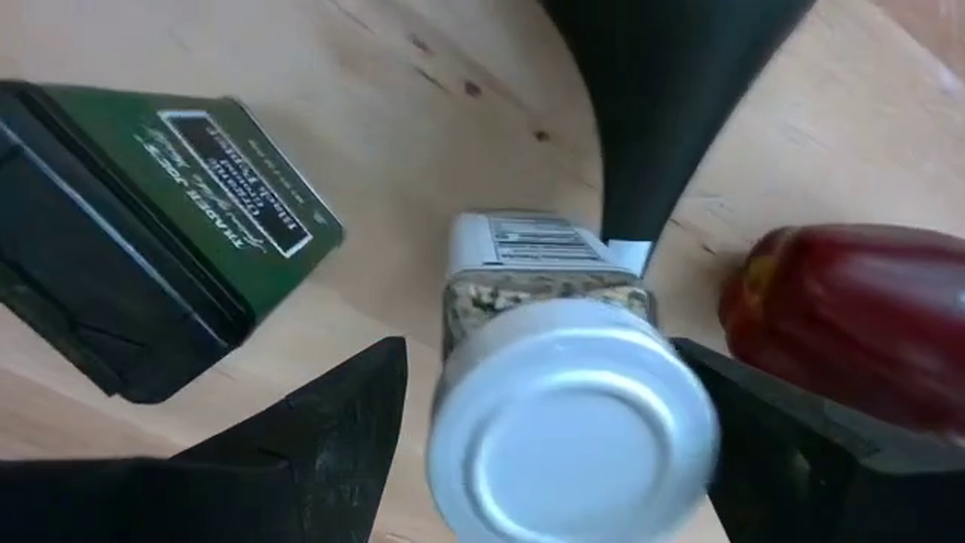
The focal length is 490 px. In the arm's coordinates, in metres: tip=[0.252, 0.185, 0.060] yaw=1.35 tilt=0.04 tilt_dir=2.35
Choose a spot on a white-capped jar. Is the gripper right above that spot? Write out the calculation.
White-capped jar: pixel (566, 392)
Going straight down, the gripper lands at: (539, 357)
Gap right in the picture ≈ -0.001 m
Gap up in the picture ≈ 0.016 m, ignoring height (the point only appears below the landing spot because of the viewpoint)
Picture right, in the arm's axes = (cos(yaw), sin(yaw)) = (cos(1.35), sin(1.35)) = (0.219, 0.976)
Picture up, in the arm's axes = (-sin(yaw), cos(yaw)) = (-0.976, 0.219)
Move = gap right × picture right + gap up × picture up = -0.001 × (0.219, 0.976) + 0.016 × (-0.976, 0.219) = (-0.016, 0.003) m
Goal = tip + move = (0.252, 0.185) + (-0.016, 0.003) = (0.236, 0.188) m
Distance to move = √((-0.016)² + 0.003²) = 0.016 m
Lined up (within 0.02 m)? 0.016 < 0.02, so yes
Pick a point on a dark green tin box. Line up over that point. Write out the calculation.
Dark green tin box: pixel (151, 211)
Going straight down, the gripper lands at: (539, 357)
Gap right in the picture ≈ -0.072 m
Gap up in the picture ≈ 0.035 m
Picture right, in the arm's axes = (cos(yaw), sin(yaw)) = (cos(1.35), sin(1.35)) = (0.219, 0.976)
Picture up, in the arm's axes = (-sin(yaw), cos(yaw)) = (-0.976, 0.219)
Move = gap right × picture right + gap up × picture up = -0.072 × (0.219, 0.976) + 0.035 × (-0.976, 0.219) = (-0.050, -0.063) m
Goal = tip + move = (0.252, 0.185) + (-0.050, -0.063) = (0.202, 0.122) m
Distance to move = √((-0.050)² + (-0.063)²) = 0.080 m
Lined up already (within 0.02 m)? 0.080 ≥ 0.02, so no
